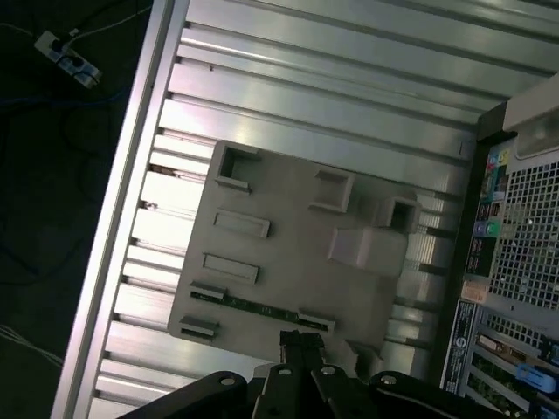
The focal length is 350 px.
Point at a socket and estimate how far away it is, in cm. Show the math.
Pixel: (68, 60)
Edge pixels: (39, 37), (97, 82)
Size in the image = sqrt((97 - 39)**2 + (82 - 37)**2) = 73 px
Actual size ~ 23.4 cm
Distance = focal length * actual size / size in the image = 350 * 23.4 / 73 = 112.2 cm
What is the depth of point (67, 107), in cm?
115.1
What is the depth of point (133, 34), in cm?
117.5
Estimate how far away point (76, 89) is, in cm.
115.5
